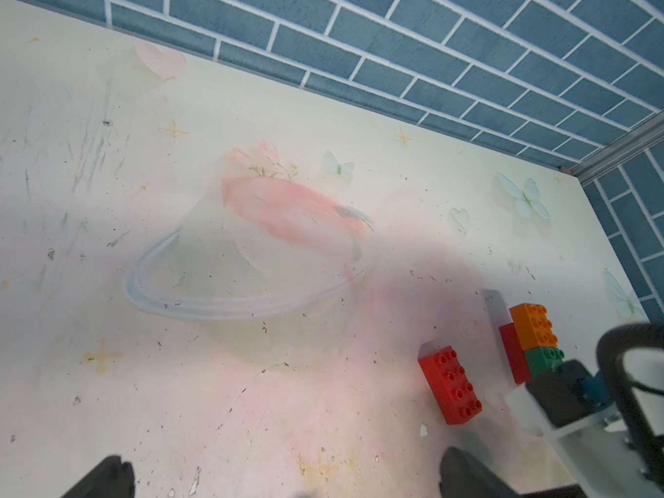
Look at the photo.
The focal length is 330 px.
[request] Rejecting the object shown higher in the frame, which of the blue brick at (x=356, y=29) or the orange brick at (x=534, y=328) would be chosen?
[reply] the orange brick
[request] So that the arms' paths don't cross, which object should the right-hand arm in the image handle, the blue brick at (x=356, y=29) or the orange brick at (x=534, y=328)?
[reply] the orange brick
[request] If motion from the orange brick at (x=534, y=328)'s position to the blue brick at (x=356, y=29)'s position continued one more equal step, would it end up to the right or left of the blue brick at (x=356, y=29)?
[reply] left
